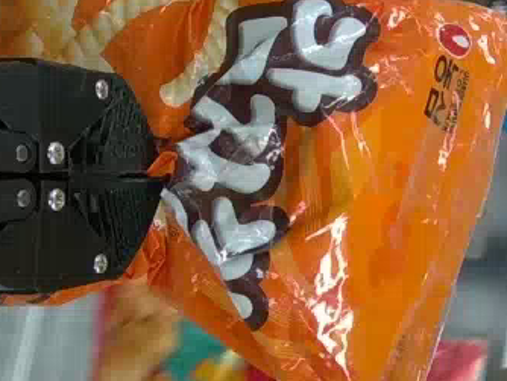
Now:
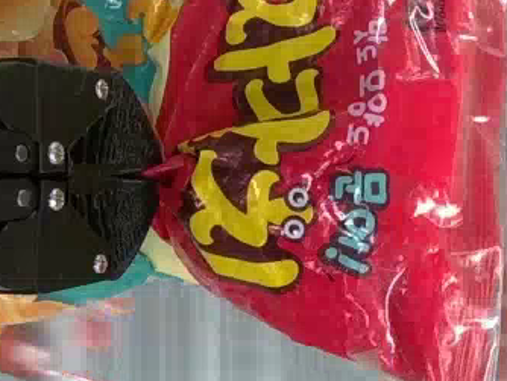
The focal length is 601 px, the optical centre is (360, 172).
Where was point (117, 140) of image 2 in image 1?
on the gripper
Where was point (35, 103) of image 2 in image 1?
on the gripper
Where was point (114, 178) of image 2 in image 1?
on the gripper
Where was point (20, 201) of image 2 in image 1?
on the gripper
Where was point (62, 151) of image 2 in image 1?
on the gripper
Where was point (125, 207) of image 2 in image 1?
on the gripper
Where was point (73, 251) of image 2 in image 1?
on the gripper
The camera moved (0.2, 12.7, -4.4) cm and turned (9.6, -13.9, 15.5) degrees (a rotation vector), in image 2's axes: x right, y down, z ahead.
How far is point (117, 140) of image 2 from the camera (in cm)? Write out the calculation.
Same point in image 1: it moves with the camera, so can't triangulate
Estimated depth ≈ 14.4 cm
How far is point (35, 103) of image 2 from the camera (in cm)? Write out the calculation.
Same point in image 1: it moves with the camera, so can't triangulate
Estimated depth ≈ 12.0 cm
